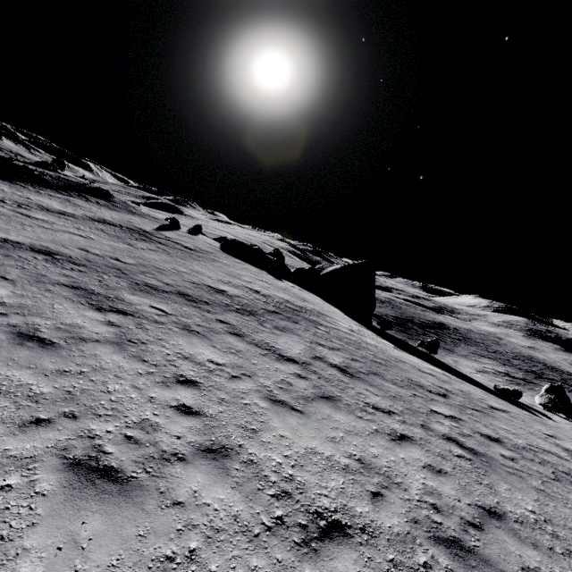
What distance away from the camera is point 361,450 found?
21.2 feet

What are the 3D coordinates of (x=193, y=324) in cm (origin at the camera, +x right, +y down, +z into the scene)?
(-330, 139, 1020)

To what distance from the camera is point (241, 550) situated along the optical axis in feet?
11.9

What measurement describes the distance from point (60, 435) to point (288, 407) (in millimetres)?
4534

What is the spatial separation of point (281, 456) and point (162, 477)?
2.17 m

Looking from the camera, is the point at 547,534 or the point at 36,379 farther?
the point at 547,534

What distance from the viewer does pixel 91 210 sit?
28.4m

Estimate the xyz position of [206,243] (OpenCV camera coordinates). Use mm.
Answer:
(-9559, -5130, 34562)

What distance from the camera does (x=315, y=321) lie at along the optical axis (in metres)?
16.9

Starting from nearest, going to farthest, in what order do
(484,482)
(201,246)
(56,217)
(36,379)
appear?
(36,379), (484,482), (56,217), (201,246)

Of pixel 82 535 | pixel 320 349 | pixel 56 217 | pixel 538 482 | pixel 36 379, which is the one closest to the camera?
pixel 82 535

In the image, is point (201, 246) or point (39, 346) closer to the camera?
point (39, 346)

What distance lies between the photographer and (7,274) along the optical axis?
8.98m

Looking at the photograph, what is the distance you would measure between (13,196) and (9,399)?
26600 millimetres

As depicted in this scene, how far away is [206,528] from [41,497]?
2023 mm

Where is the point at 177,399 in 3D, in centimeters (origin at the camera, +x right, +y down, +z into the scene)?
(-229, 239, 604)

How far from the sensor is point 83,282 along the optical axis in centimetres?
1048

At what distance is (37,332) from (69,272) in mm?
5416

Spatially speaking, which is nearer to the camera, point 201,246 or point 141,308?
point 141,308

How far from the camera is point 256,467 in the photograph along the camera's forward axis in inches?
196

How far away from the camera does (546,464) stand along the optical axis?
8812 millimetres

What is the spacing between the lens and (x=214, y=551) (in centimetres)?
352

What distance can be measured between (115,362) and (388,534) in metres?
6.28
